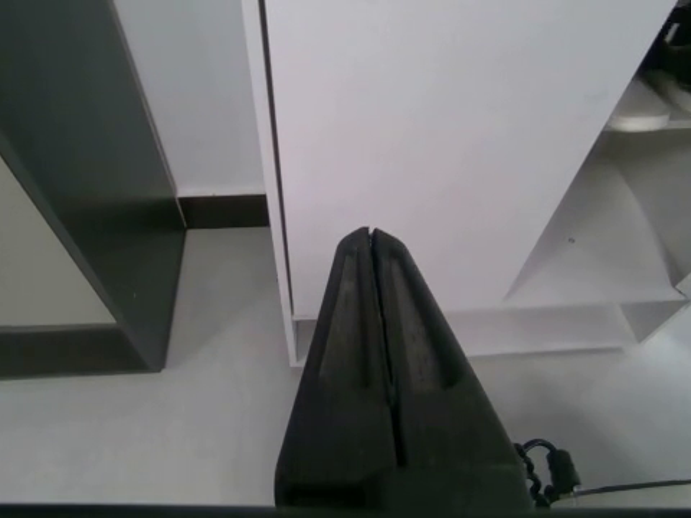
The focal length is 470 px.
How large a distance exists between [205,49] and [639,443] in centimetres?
78.5

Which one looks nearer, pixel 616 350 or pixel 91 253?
pixel 91 253

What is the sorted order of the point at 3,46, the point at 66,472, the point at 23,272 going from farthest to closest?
the point at 66,472 → the point at 23,272 → the point at 3,46

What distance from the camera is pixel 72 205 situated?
43.4cm

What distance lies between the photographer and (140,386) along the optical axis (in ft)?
2.168

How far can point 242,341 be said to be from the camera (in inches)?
27.91

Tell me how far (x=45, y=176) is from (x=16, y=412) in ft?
1.386

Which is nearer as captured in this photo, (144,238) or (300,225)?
(300,225)

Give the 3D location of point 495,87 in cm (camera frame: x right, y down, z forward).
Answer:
(11.1, -12.6, 34.9)

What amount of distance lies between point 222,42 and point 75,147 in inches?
9.58

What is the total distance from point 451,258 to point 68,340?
54.6 cm

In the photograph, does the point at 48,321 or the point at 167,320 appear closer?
the point at 48,321

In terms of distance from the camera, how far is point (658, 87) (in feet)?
1.600

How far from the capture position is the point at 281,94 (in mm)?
338

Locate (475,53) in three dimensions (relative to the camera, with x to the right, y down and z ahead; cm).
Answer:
(9.0, -14.1, 32.8)

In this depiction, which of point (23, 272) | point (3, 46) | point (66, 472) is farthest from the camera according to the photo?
point (66, 472)

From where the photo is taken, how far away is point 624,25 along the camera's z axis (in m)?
0.321

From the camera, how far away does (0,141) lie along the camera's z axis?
0.344 m

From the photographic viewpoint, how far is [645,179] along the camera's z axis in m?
0.679

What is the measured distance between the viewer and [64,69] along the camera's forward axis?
42.2 centimetres

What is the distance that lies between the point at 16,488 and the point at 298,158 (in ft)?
1.861

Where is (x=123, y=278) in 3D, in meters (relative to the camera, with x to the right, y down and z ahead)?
(-0.260, 0.023, 0.543)

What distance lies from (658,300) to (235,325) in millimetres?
585
